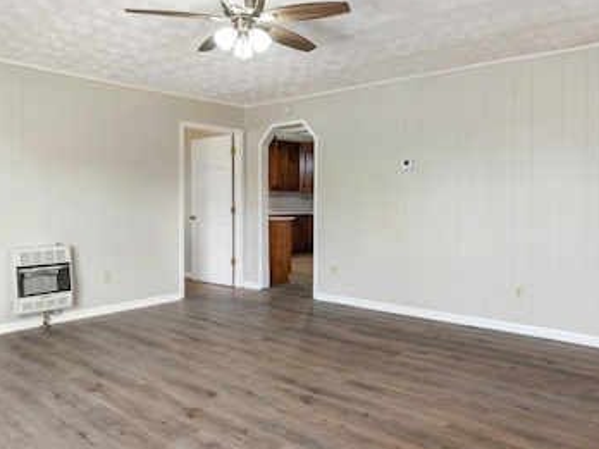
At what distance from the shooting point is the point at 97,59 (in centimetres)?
435

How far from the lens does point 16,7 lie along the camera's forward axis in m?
3.19

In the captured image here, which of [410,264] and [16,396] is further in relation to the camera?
[410,264]

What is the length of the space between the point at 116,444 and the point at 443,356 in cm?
242

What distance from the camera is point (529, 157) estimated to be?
13.8ft

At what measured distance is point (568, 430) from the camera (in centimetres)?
254

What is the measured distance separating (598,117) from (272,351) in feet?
10.8

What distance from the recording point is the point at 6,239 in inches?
180

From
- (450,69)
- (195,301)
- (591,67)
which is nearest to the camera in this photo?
(591,67)

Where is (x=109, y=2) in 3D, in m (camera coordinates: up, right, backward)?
(1.43, -1.22, -3.07)

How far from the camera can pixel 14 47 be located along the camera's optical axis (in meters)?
4.04

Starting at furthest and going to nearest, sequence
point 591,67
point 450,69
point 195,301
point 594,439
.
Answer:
point 195,301 > point 450,69 > point 591,67 > point 594,439

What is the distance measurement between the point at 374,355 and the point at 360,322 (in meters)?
1.00

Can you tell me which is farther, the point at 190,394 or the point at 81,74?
the point at 81,74

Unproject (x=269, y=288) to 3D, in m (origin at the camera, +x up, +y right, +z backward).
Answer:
(-0.87, -0.40, -6.60)

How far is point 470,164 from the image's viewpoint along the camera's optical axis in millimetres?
4557

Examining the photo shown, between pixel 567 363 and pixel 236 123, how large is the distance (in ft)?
15.6

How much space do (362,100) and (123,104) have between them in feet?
8.76

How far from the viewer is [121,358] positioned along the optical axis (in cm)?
381

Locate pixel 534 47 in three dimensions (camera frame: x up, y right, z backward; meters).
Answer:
(1.49, 1.98, -3.91)

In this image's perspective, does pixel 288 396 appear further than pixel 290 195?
No

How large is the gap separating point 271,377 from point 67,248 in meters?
2.74

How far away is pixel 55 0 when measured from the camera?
10.0ft
